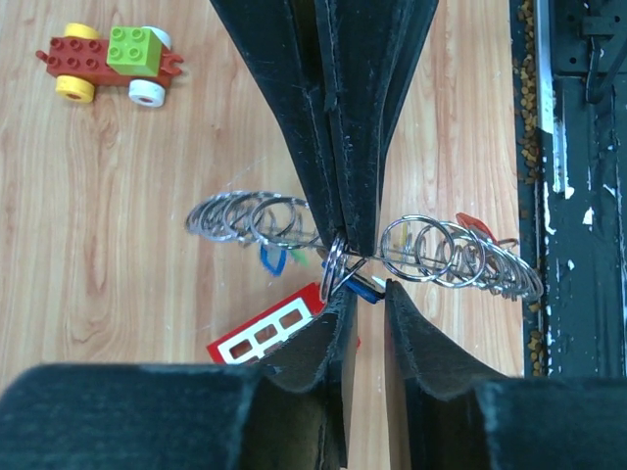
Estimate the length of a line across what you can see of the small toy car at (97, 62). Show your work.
Real size ≈ 11.1 cm
Endpoints: (41, 59), (179, 68)
Size in pixels = sqrt((179 - 41)^2 + (68 - 59)^2) = 138 px
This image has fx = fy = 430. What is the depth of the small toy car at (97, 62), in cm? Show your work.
Depth = focal length * real size / size in pixels = 430 * 11.1 / 138 = 34.6 cm
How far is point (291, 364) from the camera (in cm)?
7.8
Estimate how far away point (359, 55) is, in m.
0.075
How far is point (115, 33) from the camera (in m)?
0.336
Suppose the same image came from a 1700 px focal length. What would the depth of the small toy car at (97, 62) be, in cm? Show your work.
Depth = focal length * real size / size in pixels = 1700 * 11.1 / 138 = 136.7 cm
